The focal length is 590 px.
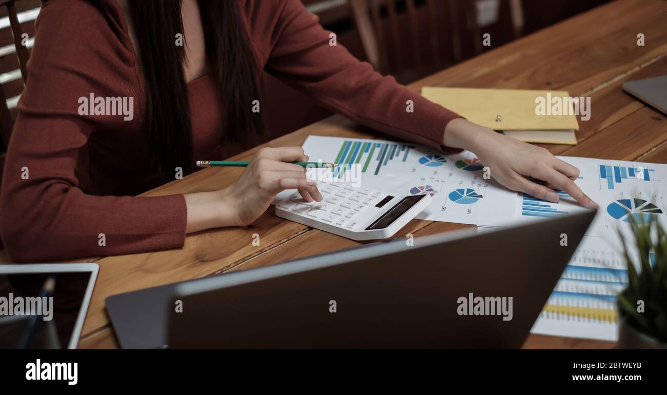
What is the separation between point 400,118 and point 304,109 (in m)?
1.15

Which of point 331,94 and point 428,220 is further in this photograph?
point 331,94

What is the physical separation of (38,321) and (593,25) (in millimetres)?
1539

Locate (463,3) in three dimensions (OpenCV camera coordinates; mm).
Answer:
(687, -1026, 3141)

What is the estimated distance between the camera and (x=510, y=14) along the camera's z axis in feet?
10.6

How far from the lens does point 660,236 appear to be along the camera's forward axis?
0.59 meters

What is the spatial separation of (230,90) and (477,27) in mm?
1297

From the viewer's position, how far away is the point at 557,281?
0.62 metres

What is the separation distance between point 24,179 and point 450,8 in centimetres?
168

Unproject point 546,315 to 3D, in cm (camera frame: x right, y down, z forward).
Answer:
(27, 15, 75)

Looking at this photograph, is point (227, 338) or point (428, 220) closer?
point (227, 338)

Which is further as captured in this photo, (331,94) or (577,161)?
(331,94)

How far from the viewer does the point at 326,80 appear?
1.31 metres

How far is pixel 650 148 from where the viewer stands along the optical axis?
1119 mm

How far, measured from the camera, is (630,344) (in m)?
0.60

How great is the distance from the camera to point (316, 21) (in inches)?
52.8

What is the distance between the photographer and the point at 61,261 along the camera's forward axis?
92 centimetres

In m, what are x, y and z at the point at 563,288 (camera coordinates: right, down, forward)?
(0.30, 0.12, 0.78)

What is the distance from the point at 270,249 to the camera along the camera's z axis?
0.93 metres

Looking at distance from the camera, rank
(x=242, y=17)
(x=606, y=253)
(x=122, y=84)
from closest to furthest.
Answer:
(x=606, y=253) < (x=122, y=84) < (x=242, y=17)

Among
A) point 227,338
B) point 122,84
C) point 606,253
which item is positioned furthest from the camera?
point 122,84

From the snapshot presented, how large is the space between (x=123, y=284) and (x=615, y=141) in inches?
36.6

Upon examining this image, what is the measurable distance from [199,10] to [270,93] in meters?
1.01
